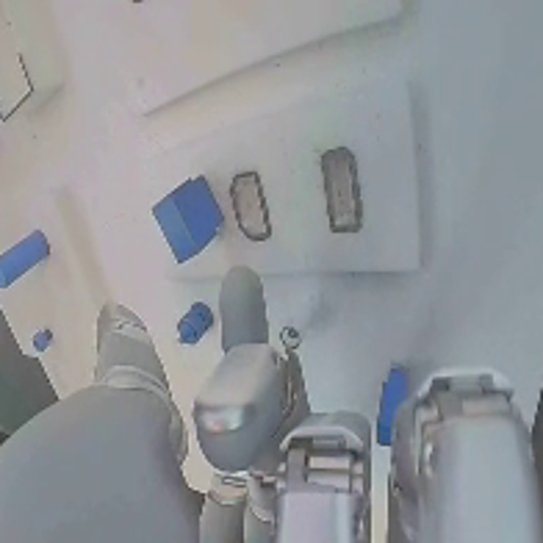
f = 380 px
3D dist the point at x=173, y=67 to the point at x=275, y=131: 4.6 centimeters.
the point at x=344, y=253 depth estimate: 14.5 centimeters.
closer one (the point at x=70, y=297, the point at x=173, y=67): The point at x=173, y=67.
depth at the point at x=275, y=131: 13.8 centimeters.
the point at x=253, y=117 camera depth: 14.1 centimeters.
